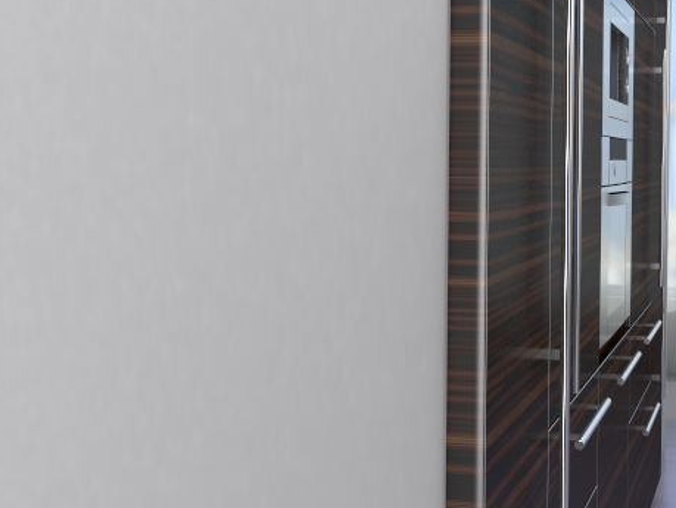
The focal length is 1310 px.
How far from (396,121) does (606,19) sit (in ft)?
5.82

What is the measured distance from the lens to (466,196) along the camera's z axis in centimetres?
196

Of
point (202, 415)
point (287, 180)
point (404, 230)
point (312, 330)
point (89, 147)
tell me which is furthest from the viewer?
point (404, 230)

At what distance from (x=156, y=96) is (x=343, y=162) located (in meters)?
0.47

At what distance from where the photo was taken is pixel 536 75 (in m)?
2.33

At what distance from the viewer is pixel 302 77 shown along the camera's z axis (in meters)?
1.34

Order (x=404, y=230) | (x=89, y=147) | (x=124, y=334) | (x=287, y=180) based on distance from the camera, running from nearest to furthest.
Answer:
(x=89, y=147) → (x=124, y=334) → (x=287, y=180) → (x=404, y=230)

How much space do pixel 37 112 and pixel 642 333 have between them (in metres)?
3.85

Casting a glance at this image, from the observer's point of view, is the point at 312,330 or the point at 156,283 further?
the point at 312,330

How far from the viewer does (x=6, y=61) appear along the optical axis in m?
0.83

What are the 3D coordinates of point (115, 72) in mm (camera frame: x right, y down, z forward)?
(-162, -133, 967)

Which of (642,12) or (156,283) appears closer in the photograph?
(156,283)

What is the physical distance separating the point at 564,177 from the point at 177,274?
1471 millimetres

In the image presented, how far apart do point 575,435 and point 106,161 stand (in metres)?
1.97

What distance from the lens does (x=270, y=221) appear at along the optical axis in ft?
4.17

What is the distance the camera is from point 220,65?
115 cm

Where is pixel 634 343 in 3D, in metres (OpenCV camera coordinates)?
(0.96, 0.29, 4.19)

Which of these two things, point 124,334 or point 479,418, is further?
point 479,418

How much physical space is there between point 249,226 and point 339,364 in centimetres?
32

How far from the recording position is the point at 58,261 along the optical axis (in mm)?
902

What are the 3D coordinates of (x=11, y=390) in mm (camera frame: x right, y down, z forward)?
(-207, 86, 854)

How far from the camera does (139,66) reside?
100 centimetres

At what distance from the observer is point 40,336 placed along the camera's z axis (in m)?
0.89
